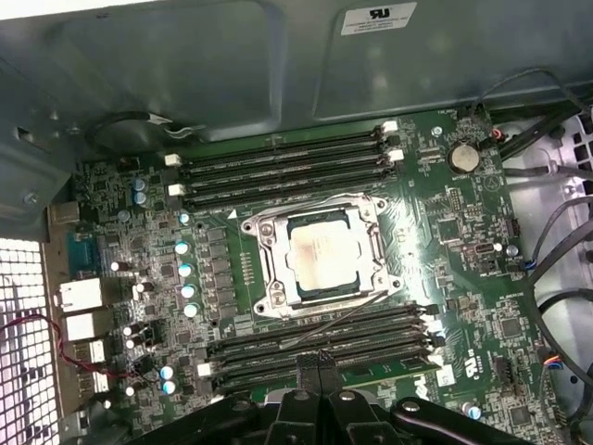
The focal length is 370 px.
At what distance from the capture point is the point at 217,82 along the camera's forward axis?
18.8 cm

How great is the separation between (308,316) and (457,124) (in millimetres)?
176

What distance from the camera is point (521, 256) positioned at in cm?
25.8

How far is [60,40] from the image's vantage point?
0.447 feet

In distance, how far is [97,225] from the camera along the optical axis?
0.247 m

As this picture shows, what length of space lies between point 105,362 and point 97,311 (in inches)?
1.30

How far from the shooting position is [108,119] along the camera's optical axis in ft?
0.640

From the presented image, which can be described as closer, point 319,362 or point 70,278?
point 319,362

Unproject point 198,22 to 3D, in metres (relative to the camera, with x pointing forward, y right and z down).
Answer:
(0.140, -0.037, -0.078)

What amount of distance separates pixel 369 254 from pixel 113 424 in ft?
0.646

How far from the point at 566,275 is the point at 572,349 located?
0.175ft

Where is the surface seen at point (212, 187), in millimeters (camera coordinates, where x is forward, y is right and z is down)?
(252, -56, -26)

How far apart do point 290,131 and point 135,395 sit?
206 mm

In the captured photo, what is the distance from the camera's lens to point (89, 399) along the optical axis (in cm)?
22.1

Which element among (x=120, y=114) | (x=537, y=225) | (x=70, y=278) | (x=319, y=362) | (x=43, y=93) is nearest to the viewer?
(x=319, y=362)

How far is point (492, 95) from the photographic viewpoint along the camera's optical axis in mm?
265

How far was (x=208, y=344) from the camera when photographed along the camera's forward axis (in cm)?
24.1

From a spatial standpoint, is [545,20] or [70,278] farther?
[70,278]

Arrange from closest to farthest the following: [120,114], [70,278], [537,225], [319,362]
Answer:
1. [319,362]
2. [120,114]
3. [70,278]
4. [537,225]

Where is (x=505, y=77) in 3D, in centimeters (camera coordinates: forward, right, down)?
(23.9, 13.8, -9.8)

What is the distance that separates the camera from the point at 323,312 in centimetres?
24.7

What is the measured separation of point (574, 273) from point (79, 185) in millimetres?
362

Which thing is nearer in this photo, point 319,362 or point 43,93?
point 319,362
